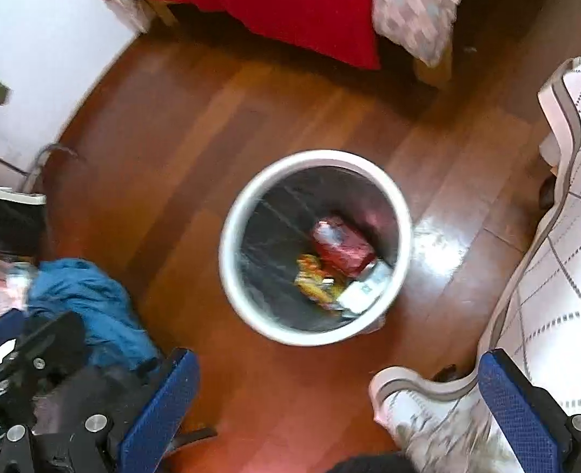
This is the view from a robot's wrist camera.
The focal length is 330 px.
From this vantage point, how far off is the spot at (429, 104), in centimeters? 68.2cm.
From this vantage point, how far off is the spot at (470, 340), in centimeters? 50.9cm.
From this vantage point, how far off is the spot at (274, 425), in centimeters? 59.4cm.
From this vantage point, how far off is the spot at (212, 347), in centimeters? 69.6cm.
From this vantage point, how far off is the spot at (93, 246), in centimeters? 97.7cm.
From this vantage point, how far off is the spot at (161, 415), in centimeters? 8.2cm.
